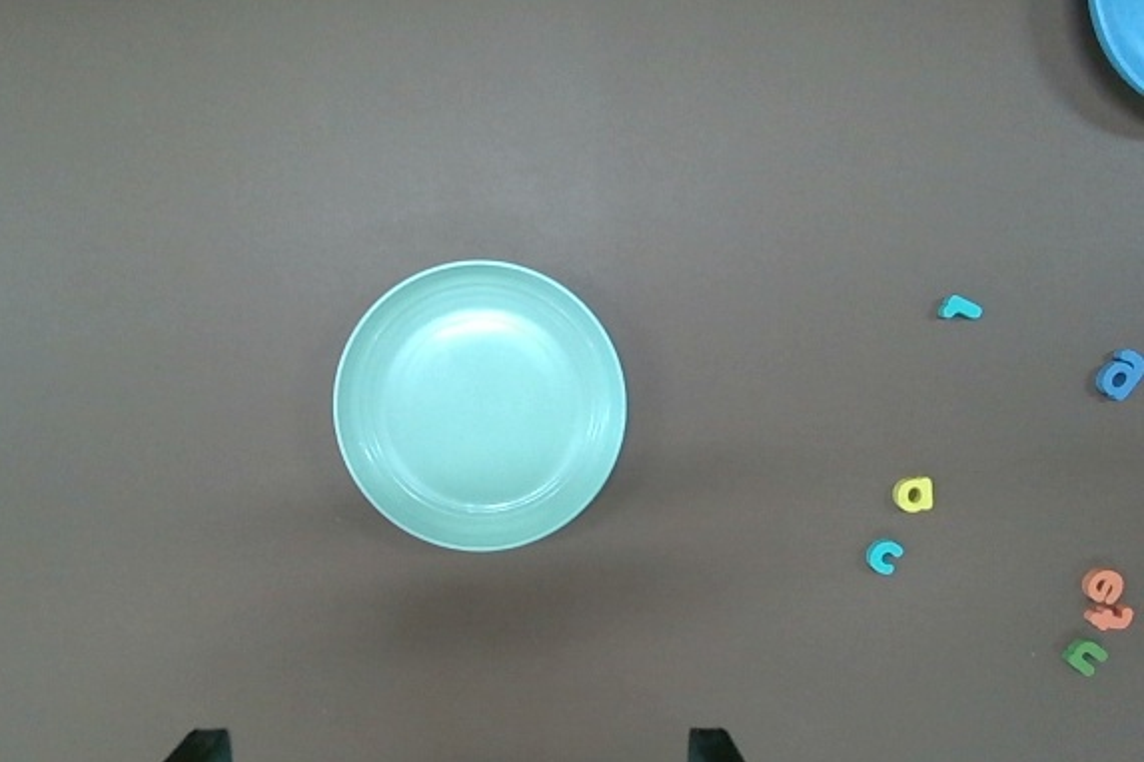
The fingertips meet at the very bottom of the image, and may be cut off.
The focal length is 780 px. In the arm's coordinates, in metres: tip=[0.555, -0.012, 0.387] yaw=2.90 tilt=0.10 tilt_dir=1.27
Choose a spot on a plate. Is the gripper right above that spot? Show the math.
Plate: at (480, 383)
Going straight down, the gripper lands at: (500, 436)
Gap right in the picture ≈ -0.014 m
Gap up in the picture ≈ 0.038 m
Picture right, in the arm's axes = (cos(yaw), sin(yaw)) = (cos(2.90), sin(2.90)) = (-0.971, 0.239)
Picture up, in the arm's axes = (-sin(yaw), cos(yaw)) = (-0.239, -0.971)
Move = gap right × picture right + gap up × picture up = -0.014 × (-0.971, 0.239) + 0.038 × (-0.239, -0.971) = (0.005, -0.040) m
New position = tip + move = (0.555, -0.012) + (0.005, -0.040) = (0.560, -0.052) m
Length of the move = √(0.005² + (-0.040)²) = 0.040 m
Lined up (within 0.02 m)? 0.040 ≥ 0.02, so no
